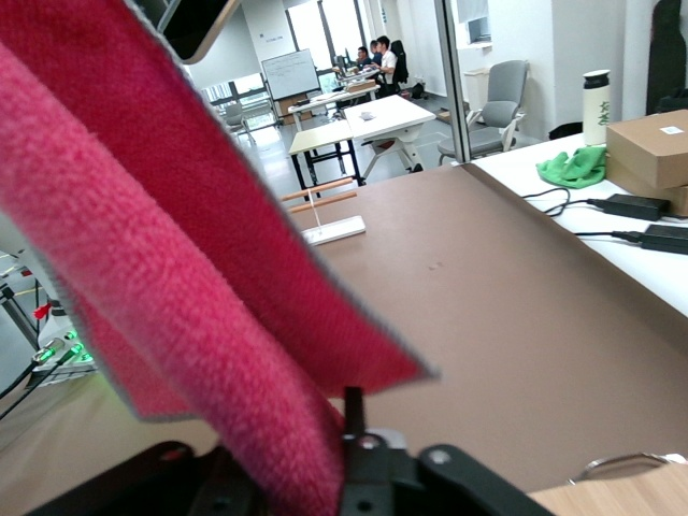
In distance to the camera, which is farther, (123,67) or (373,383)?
(373,383)

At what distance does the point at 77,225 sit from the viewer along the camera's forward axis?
0.274ft

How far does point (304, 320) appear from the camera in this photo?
5.65 inches

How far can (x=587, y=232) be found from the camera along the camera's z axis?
0.82 meters

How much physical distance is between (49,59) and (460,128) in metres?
1.41

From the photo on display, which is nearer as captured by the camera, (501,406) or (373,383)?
(373,383)

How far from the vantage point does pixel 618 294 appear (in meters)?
0.64

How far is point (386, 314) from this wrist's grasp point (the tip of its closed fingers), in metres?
0.59

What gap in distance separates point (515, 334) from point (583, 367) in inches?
4.08

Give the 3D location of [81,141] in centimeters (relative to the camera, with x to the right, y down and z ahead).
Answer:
(-5.6, -2.5, 8.7)

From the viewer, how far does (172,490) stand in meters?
0.10

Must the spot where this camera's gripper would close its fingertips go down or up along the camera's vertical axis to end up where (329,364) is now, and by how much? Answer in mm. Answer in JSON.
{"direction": "up", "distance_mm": 22}

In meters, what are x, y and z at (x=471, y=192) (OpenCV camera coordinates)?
(0.350, -0.187, 1.165)

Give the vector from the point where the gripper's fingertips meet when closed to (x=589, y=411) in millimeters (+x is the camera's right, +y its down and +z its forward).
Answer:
(292, 116, 314)

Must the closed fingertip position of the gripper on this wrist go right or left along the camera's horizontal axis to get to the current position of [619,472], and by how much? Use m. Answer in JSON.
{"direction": "right", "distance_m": 0.281}

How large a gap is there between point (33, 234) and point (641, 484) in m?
0.51

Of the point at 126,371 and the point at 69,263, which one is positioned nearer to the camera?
the point at 69,263

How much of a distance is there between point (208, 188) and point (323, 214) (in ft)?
3.88

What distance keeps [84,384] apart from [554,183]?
45.66 inches

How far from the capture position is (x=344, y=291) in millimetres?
140

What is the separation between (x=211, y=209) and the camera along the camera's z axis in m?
0.13

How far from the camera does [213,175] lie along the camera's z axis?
13.2 centimetres

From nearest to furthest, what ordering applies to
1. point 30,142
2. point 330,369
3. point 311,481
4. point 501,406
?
1. point 30,142
2. point 311,481
3. point 330,369
4. point 501,406

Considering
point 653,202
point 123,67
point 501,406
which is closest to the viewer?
point 123,67

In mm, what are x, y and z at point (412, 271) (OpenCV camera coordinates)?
(135, 24, 860)

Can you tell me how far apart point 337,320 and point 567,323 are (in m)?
0.58

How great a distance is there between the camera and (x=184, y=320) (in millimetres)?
92
